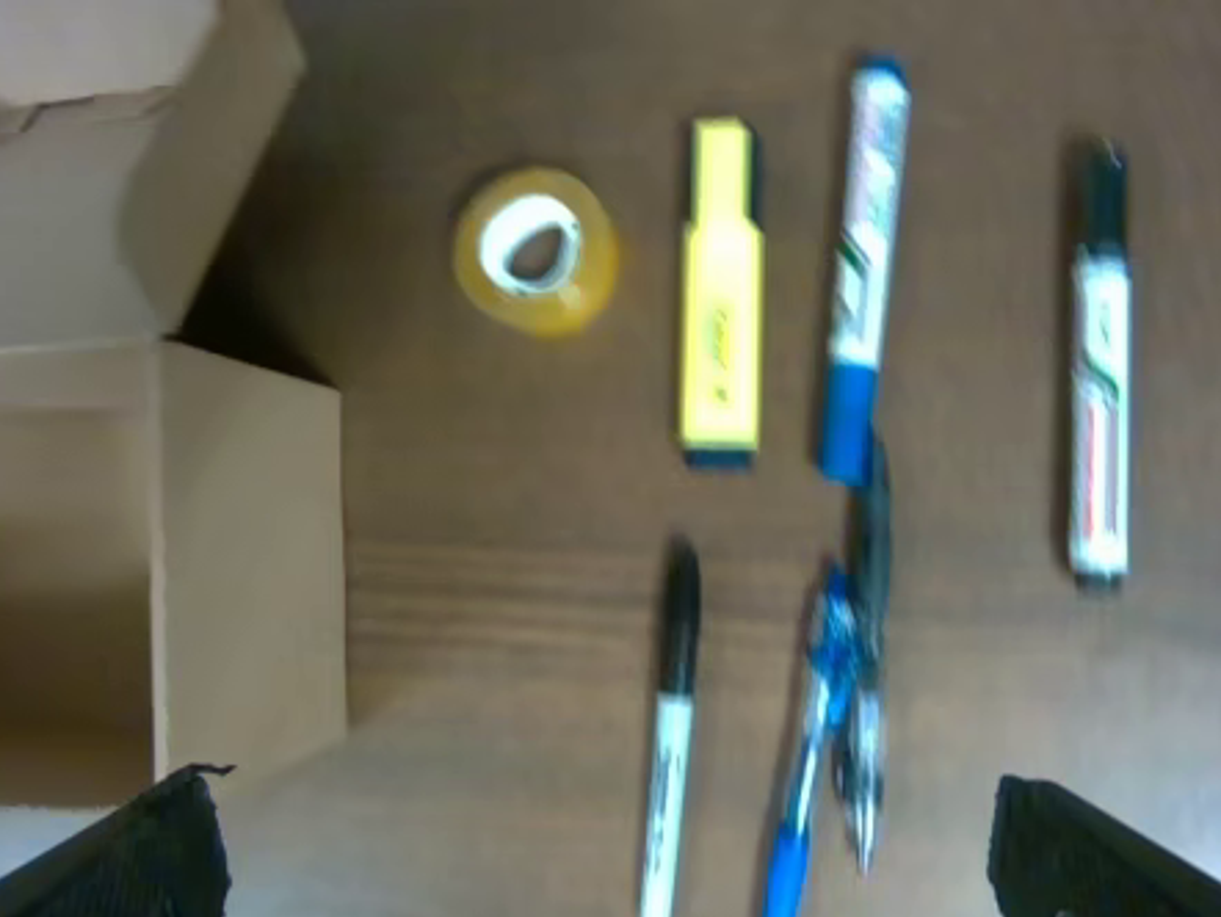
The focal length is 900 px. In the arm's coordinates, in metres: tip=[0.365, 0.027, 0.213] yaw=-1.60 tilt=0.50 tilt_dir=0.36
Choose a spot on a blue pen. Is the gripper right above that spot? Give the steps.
Blue pen: pixel (835, 617)
Where the gripper would land: (749, 613)
Offset right in the picture: about 0.029 m
Offset up in the picture: about 0.000 m
Picture right, in the arm's axes = (cos(yaw), sin(yaw)) = (cos(-1.60), sin(-1.60)) = (-0.029, -1.000)
Picture up, in the arm's axes = (-sin(yaw), cos(yaw)) = (1.000, -0.029)
Move = offset right * picture right + offset up * picture up = 0.029 * (-0.029, -1.000) + 0.000 * (1.000, -0.029) = (-0.001, -0.029) m
New position = tip + move = (0.365, 0.027) + (-0.001, -0.029) = (0.364, -0.002) m
Distance to move = sqrt((-0.001)^2 + (-0.029)^2) = 0.029 m
Lined up (within 0.02 m)? 0.029 >= 0.02, so no
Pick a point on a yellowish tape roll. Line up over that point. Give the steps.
Yellowish tape roll: pixel (534, 203)
Where the gripper would land: (749, 613)
Offset right in the picture: about -0.074 m
Offset up in the picture: about 0.144 m
Picture right, in the arm's axes = (cos(yaw), sin(yaw)) = (cos(-1.60), sin(-1.60)) = (-0.029, -1.000)
Picture up, in the arm's axes = (-sin(yaw), cos(yaw)) = (1.000, -0.029)
Move = offset right * picture right + offset up * picture up = -0.074 * (-0.029, -1.000) + 0.144 * (1.000, -0.029) = (0.146, 0.070) m
New position = tip + move = (0.365, 0.027) + (0.146, 0.070) = (0.511, 0.097) m
Distance to move = sqrt(0.146^2 + 0.070^2) = 0.162 m
Already lined up (within 0.02 m)? 0.162 >= 0.02, so no
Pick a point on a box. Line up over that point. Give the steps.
Box: pixel (45, 484)
Where the gripper would land: (749, 613)
Offset right in the picture: about -0.297 m
Offset up in the picture: about 0.046 m
Picture right, in the arm's axes = (cos(yaw), sin(yaw)) = (cos(-1.60), sin(-1.60)) = (-0.029, -1.000)
Picture up, in the arm's axes = (-sin(yaw), cos(yaw)) = (1.000, -0.029)
Move = offset right * picture right + offset up * picture up = -0.297 * (-0.029, -1.000) + 0.046 * (1.000, -0.029) = (0.055, 0.296) m
New position = tip + move = (0.365, 0.027) + (0.055, 0.296) = (0.420, 0.323) m
Distance to move = sqrt(0.055^2 + 0.296^2) = 0.301 m
Already lined up (within 0.02 m)? 0.301 >= 0.02, so no
